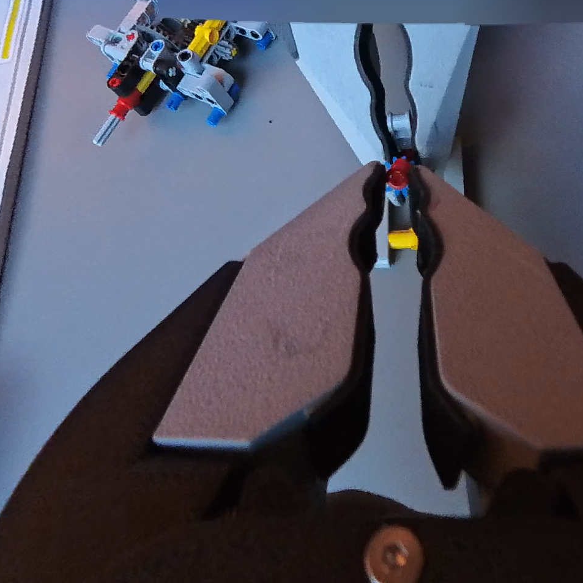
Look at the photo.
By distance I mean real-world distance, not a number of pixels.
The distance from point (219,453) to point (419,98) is 5.0 in.
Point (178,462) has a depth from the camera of 2.8 in.
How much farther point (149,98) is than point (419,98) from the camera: 4.0 in.
